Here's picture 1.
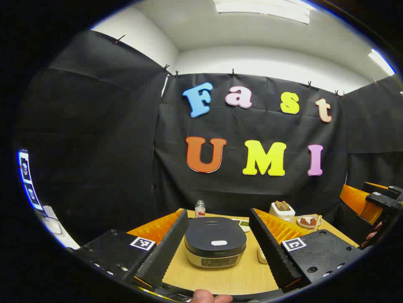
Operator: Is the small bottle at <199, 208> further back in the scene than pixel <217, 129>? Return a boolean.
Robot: false
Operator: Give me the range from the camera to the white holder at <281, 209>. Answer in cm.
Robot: 59.5 centimetres
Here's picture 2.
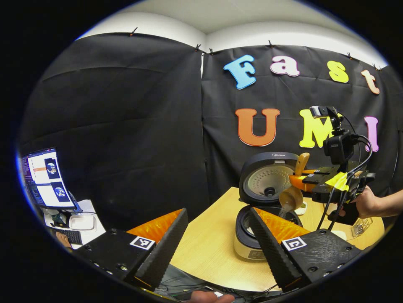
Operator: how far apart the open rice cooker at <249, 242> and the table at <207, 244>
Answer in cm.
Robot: 19.5 centimetres
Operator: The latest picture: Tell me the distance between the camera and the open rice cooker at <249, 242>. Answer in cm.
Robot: 26.0 centimetres
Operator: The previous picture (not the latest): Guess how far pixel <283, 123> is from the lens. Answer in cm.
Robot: 87.8 centimetres
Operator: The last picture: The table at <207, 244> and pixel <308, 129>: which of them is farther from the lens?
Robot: pixel <308, 129>
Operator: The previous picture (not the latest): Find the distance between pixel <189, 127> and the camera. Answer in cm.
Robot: 105.2 centimetres
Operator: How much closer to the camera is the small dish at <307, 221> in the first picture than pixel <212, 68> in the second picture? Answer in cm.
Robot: 37.8 centimetres
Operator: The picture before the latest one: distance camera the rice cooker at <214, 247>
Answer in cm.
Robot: 28.7 centimetres
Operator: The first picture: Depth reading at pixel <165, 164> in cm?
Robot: 104.8 centimetres
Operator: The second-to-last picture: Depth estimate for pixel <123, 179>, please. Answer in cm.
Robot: 80.5 centimetres
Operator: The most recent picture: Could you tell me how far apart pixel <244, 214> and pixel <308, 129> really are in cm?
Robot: 71.7 centimetres
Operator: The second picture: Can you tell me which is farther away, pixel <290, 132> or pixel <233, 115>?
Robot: pixel <233, 115>
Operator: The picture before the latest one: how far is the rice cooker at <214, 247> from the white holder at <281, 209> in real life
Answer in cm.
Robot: 52.5 centimetres
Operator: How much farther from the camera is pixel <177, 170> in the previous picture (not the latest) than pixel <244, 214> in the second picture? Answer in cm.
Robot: 64.7 centimetres
